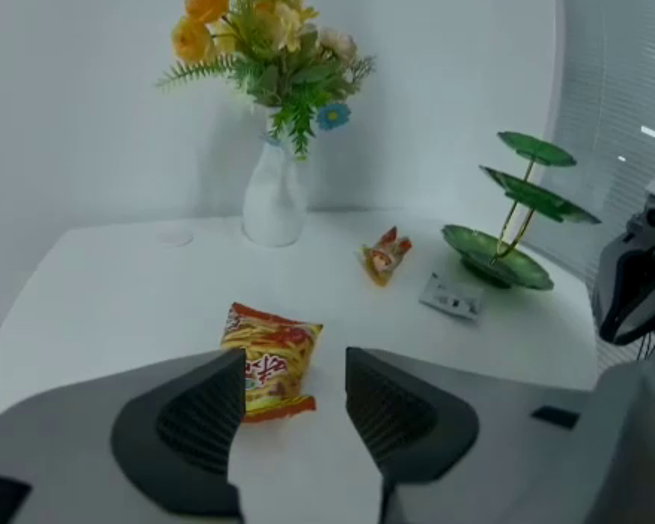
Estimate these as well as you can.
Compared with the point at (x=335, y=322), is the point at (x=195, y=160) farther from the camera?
yes
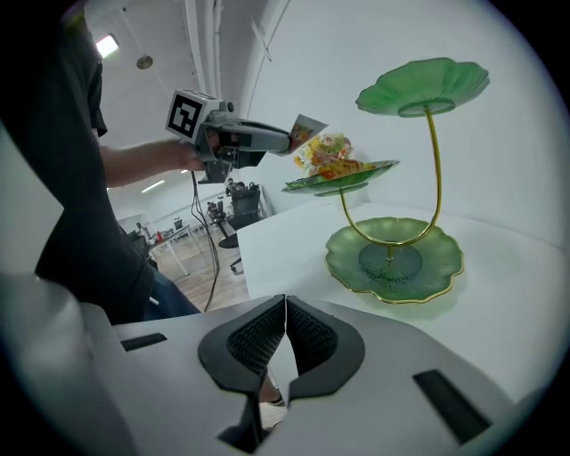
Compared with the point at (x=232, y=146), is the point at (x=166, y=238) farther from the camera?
yes
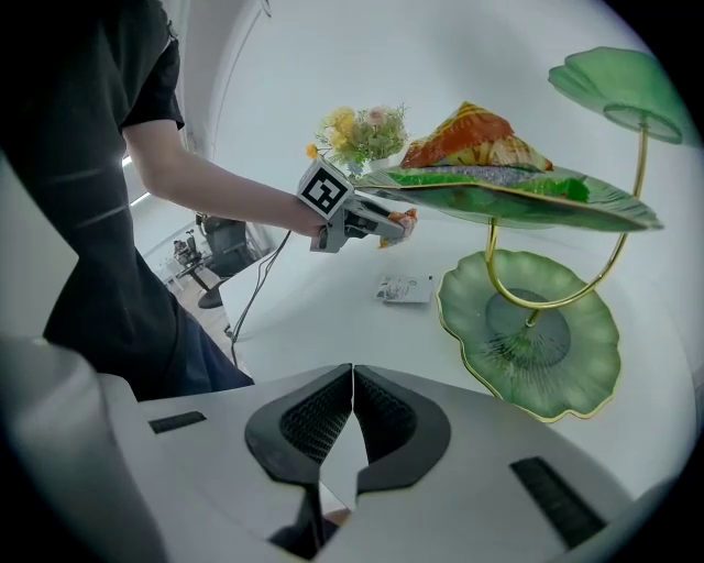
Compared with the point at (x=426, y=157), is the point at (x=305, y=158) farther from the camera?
yes
